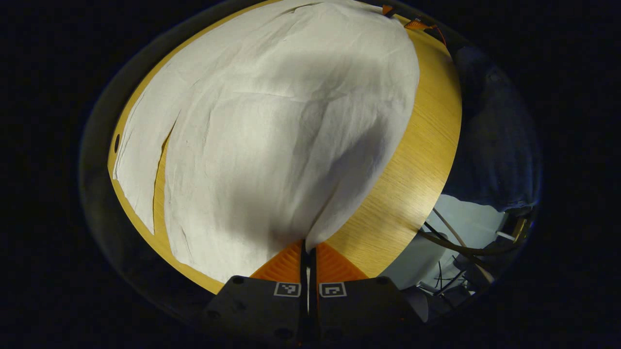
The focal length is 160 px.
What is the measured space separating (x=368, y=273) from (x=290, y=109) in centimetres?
20.9

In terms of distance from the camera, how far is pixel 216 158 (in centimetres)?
12.8

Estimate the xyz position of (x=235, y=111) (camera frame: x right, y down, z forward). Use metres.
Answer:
(-0.071, -0.071, 0.121)

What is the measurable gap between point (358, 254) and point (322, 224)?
0.057 meters

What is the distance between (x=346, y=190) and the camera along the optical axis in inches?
4.96

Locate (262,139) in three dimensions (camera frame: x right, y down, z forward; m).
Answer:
(-0.041, -0.037, 0.124)

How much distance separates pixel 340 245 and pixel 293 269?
0.063 m

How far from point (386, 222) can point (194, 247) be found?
0.776 feet

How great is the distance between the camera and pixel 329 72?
0.113m

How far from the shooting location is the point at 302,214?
0.133 m

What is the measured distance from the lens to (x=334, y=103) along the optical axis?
0.117 metres

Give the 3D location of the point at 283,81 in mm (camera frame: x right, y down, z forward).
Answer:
(-25, -102, 116)

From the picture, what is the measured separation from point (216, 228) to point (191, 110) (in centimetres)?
15.4

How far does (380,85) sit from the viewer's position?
0.111m

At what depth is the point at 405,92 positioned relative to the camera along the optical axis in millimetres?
111

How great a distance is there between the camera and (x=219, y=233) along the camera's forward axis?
0.140m

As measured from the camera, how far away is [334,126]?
0.120 meters

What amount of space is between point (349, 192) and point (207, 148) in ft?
0.467
